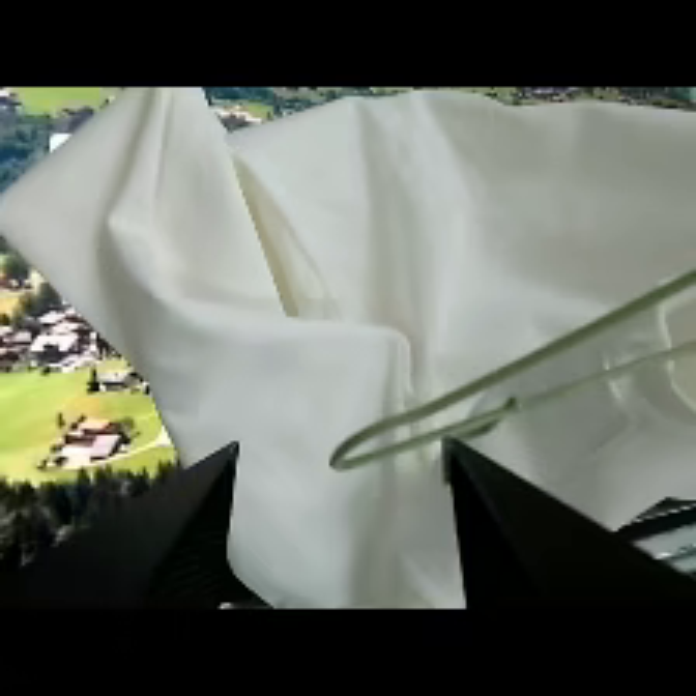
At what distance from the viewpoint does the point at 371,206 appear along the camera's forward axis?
39.4cm

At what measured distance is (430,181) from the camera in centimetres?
40.5

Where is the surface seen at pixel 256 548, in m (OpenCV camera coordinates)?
(-0.034, 0.093, 0.368)

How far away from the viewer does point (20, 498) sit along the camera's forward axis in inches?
13.75

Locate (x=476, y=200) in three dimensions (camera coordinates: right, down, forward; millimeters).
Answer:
(88, -93, 432)

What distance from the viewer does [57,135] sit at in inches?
15.46

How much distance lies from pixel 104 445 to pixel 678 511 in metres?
0.38

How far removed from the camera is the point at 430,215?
403 millimetres

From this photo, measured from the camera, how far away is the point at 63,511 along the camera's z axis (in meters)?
0.36

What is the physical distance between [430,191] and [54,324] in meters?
0.21

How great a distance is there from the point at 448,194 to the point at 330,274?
88mm

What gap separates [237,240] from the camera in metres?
0.35

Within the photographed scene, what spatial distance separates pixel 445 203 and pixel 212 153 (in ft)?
0.44

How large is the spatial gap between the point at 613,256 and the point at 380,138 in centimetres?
16.4

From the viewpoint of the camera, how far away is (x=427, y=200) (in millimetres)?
403

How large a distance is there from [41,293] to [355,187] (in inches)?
6.61

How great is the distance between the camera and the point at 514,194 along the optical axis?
440 mm

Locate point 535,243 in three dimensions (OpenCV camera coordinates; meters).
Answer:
(0.126, -0.069, 0.446)
